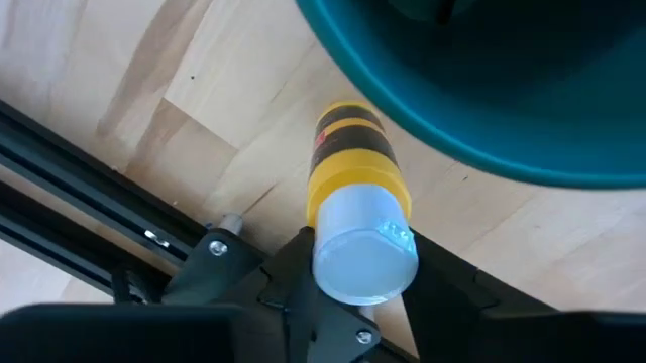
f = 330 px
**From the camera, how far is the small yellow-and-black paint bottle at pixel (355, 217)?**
86 mm.

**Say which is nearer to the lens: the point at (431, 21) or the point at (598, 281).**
The point at (431, 21).

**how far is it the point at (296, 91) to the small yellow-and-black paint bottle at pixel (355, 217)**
96 mm.

